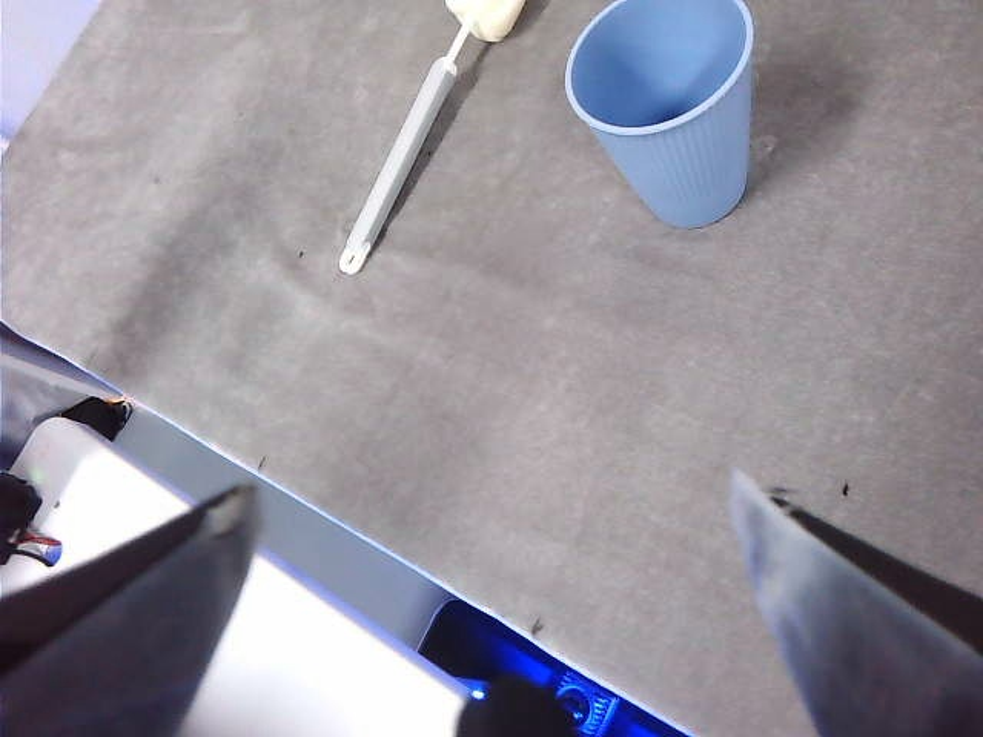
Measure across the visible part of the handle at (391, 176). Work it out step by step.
Physical span ~ 16.6 cm
Endpoints: (344, 272), (449, 60)
Span in pixels = sqrt((449 - 344)**2 + (272 - 60)**2) = 237 px
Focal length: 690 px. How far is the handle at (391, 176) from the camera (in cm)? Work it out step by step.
Depth = focal length * physical span / span in pixels = 690 * 16.6 / 237 = 48.3 cm
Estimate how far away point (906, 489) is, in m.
0.31
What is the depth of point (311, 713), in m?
0.39
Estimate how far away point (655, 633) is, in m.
0.33
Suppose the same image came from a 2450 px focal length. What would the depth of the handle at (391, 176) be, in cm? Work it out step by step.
Depth = focal length * physical span / span in pixels = 2450 * 16.6 / 237 = 171.6 cm
